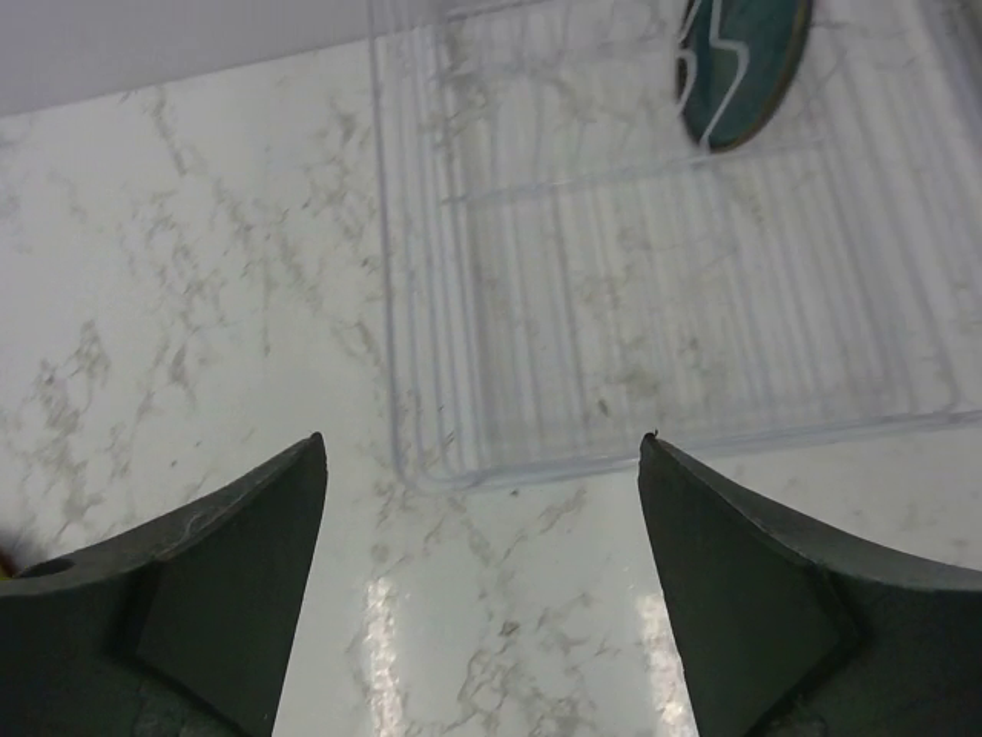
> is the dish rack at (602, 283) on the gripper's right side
yes
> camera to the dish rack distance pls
about 0.419 metres
